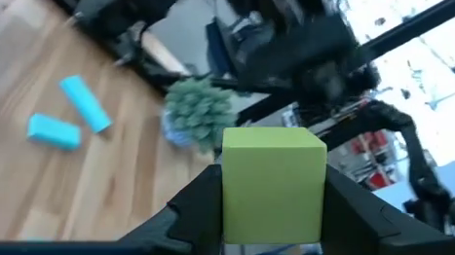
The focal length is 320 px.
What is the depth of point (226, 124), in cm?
59.7
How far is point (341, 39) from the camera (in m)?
0.205
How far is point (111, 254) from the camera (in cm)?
3.5
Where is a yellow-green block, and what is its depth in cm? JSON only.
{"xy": [273, 156], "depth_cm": 9.0}
